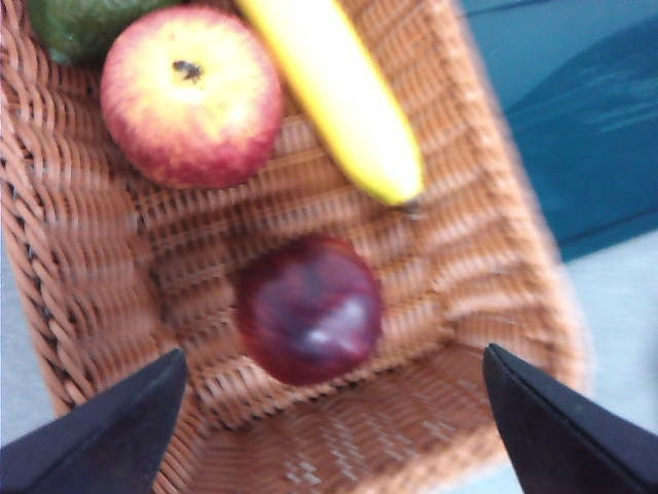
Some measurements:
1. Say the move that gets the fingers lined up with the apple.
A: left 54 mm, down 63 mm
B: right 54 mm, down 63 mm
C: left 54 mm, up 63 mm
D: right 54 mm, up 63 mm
C
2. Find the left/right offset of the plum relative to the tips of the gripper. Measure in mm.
left 11 mm
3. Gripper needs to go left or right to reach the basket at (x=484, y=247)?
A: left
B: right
B
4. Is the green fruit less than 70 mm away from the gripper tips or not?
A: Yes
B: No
B
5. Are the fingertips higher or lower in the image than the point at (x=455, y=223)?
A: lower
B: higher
A
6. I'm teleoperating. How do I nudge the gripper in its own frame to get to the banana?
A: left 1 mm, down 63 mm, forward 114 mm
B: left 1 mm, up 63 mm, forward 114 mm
B
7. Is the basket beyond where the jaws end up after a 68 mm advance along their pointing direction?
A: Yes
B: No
A
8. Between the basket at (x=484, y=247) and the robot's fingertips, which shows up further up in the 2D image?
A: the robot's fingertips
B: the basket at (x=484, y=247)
B
